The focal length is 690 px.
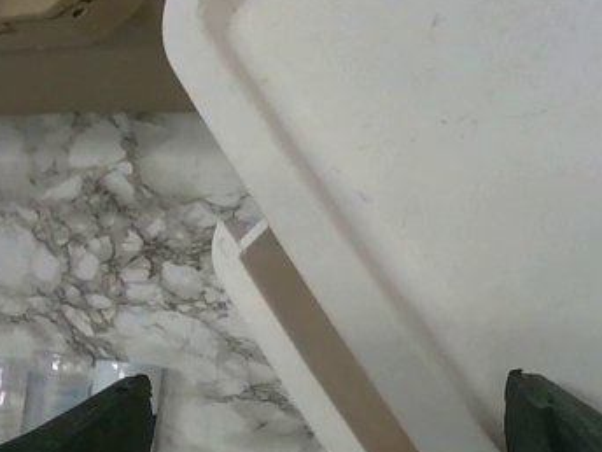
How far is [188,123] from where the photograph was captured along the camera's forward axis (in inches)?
21.03

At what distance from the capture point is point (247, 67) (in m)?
0.201

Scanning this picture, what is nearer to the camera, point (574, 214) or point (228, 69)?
point (574, 214)

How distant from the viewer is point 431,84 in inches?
6.84

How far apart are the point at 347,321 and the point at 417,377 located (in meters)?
0.022

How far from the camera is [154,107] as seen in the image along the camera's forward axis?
0.533 m

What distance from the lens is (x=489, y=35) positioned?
170 mm

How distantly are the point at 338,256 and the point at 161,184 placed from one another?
384 mm

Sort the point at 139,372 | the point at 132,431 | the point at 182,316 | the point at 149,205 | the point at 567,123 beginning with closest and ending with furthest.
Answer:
the point at 132,431 < the point at 567,123 < the point at 139,372 < the point at 182,316 < the point at 149,205

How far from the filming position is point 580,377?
5.47 inches

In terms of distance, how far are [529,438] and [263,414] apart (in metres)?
0.337

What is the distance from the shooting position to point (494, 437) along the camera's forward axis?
0.470 ft

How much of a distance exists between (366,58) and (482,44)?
0.031 metres

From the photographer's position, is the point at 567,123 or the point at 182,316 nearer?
the point at 567,123

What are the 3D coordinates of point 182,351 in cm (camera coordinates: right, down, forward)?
(-8.2, 8.8, 48.3)

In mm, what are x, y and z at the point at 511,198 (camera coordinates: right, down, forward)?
(49, -6, 156)

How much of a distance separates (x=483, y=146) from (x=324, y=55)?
0.178 feet

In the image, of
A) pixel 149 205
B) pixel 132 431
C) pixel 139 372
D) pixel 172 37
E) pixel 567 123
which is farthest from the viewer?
pixel 149 205

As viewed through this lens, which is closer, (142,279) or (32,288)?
(142,279)

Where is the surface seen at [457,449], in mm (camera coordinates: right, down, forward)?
(34, 48, 142)

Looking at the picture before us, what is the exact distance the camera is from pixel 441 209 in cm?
16.4

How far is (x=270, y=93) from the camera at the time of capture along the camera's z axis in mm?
196

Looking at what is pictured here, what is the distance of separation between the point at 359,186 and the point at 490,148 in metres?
0.034
